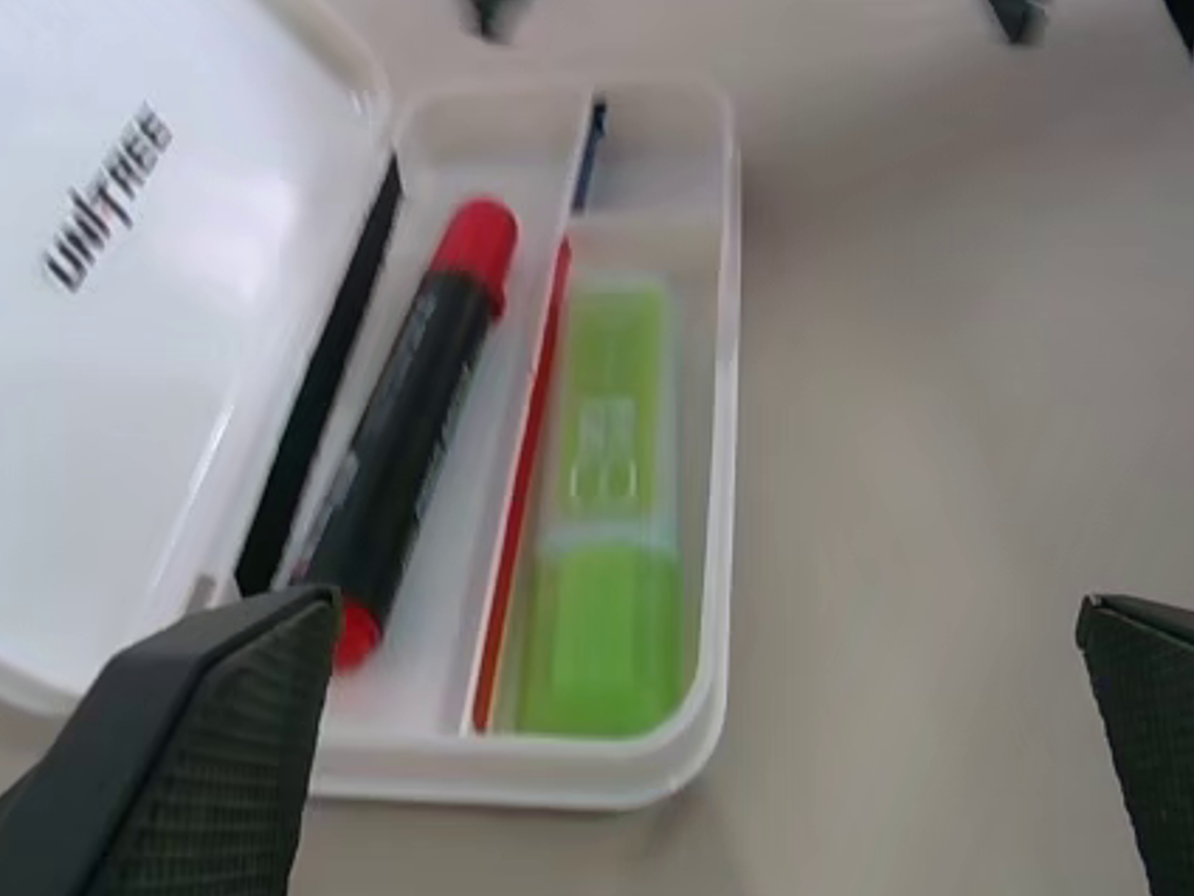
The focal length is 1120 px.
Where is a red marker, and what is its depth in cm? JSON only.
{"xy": [418, 455], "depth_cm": 21.3}
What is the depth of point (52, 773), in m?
0.066
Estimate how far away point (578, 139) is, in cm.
27.7
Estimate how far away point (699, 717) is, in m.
0.178
